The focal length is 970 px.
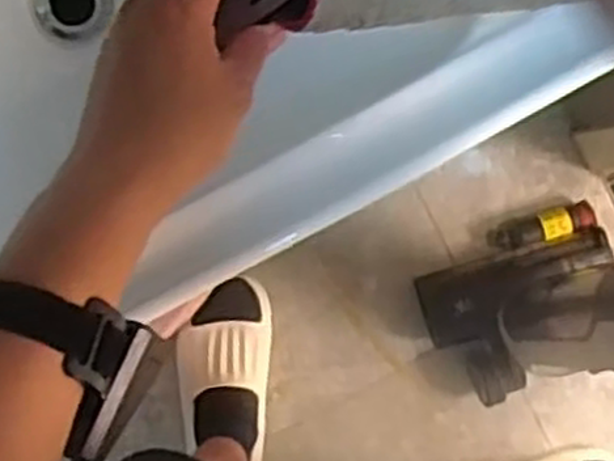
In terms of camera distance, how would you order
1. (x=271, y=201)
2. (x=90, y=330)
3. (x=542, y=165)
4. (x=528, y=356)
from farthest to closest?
(x=542, y=165) → (x=528, y=356) → (x=271, y=201) → (x=90, y=330)

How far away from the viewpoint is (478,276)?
140.5 cm

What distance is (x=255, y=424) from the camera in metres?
1.30

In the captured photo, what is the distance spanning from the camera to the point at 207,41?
1.466 feet

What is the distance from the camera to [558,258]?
1.39 m

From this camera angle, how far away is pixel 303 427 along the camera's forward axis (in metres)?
1.39

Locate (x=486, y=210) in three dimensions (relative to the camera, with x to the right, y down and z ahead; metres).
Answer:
(0.257, -0.030, 1.416)

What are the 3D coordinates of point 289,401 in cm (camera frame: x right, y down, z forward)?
(-2.5, 24.2, 138.9)

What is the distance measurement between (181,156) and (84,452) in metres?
0.14

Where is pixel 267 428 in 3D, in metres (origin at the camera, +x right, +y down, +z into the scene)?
(-0.056, 0.278, 1.373)

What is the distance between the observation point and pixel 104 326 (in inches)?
16.12

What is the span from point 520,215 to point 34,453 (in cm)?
109.8

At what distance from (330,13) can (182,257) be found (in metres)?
0.21

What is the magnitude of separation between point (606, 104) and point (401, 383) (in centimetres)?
50.5

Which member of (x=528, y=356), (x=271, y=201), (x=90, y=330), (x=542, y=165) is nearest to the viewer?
(x=90, y=330)

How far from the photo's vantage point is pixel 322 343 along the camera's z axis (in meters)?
1.41

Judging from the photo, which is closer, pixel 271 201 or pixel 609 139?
pixel 271 201

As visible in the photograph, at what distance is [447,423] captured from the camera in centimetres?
141.7

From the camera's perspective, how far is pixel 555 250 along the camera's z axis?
1.39 meters

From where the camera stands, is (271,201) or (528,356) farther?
(528,356)

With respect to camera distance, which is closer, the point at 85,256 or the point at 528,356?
the point at 85,256

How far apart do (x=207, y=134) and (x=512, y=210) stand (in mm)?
1030

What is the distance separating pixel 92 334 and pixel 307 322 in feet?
3.29
